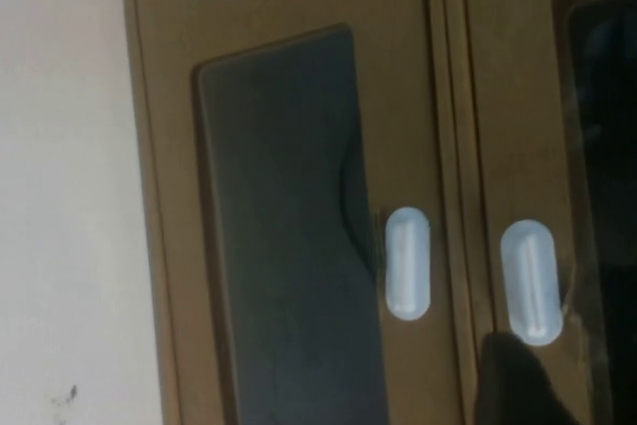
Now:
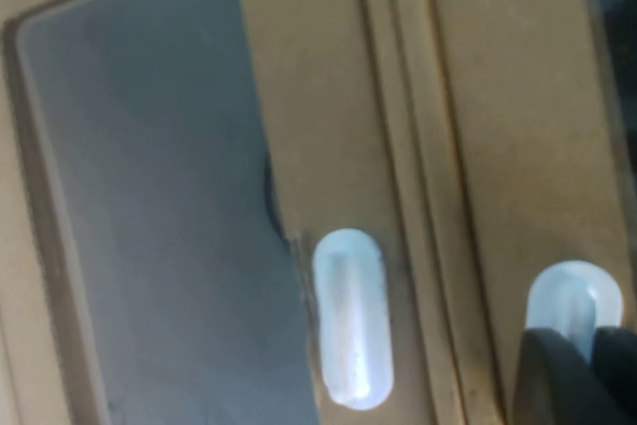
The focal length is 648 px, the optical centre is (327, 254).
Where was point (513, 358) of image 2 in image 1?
[498, 284]
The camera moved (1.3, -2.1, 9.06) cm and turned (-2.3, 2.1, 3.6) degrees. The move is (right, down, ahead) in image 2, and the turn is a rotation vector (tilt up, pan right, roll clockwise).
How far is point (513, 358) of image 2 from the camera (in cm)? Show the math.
In image 1: (498, 284)
Lens distortion: small
Without the rotation = (498, 284) rotated by (2.3, -2.1, -3.6) degrees = (473, 248)
Parallax in y = 248 - 358 = -110 px
Pixels from centre = 248 - 254 = -6 px
Depth = (focal length × move down - pixels from centre × move ahead) / parallax = (648 × (-2.1) - (-6) × 9.06) / (-110) = (-1360.8 - (-54.36)) / (-110) = -1306.44 / (-110) = 11.9 cm
